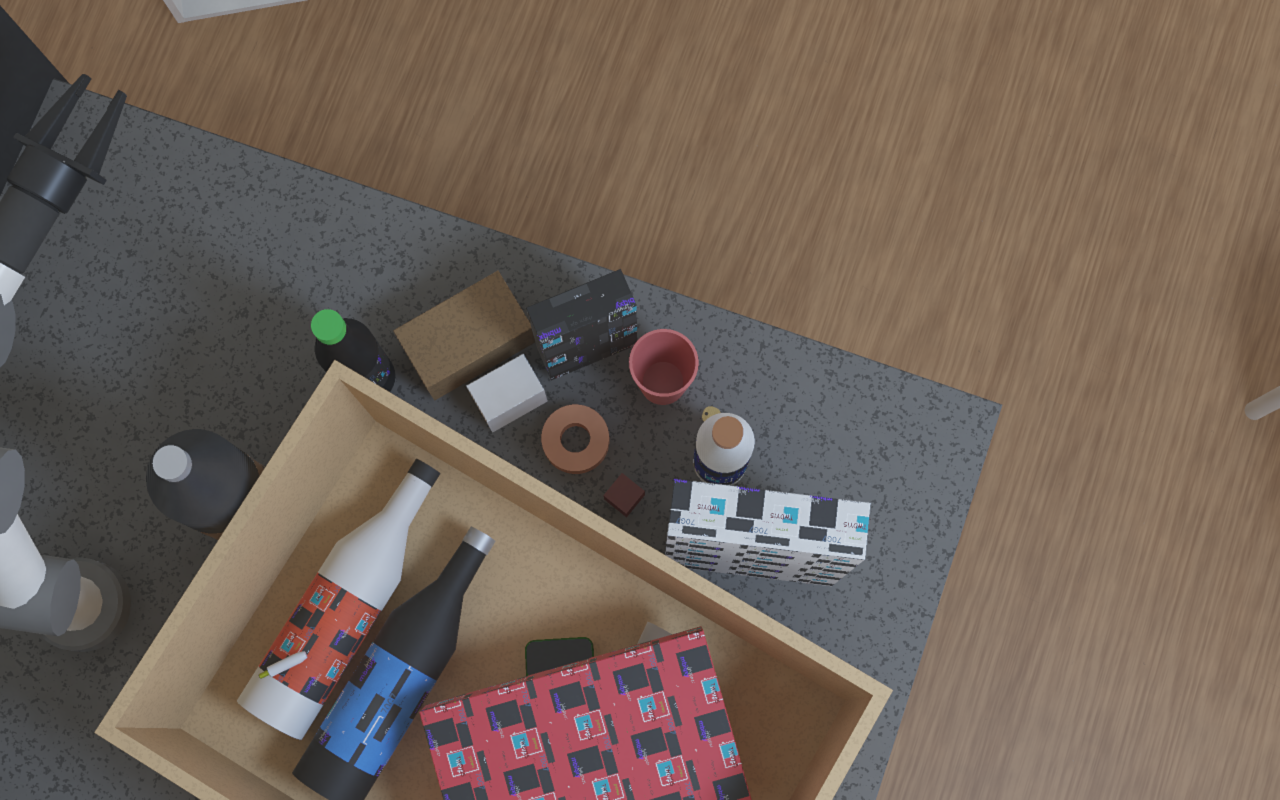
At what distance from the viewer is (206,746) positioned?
5.578ft

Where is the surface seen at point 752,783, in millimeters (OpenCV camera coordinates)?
(115, 392, 1702)

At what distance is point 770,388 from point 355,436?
44.2 cm

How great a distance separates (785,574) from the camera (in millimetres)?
1684

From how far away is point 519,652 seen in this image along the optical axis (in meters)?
1.73

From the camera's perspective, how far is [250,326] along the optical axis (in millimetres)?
1802

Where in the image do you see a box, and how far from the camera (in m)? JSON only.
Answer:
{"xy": [507, 393], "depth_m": 1.723}

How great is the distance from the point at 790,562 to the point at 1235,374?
1242mm

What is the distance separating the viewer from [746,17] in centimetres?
265.1

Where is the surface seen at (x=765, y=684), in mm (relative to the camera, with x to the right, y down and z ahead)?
(130, 294, 1722)

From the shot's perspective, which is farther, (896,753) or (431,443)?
(896,753)

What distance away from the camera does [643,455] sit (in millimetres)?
1772

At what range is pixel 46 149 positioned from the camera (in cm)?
157.7

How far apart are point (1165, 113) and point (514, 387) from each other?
54.23 inches

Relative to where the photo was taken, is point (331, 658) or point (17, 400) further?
point (17, 400)

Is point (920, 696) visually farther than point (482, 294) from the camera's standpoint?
Yes

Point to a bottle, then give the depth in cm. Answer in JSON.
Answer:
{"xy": [200, 480], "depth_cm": 149.0}

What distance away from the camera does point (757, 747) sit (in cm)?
170.9

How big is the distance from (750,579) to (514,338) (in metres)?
0.35
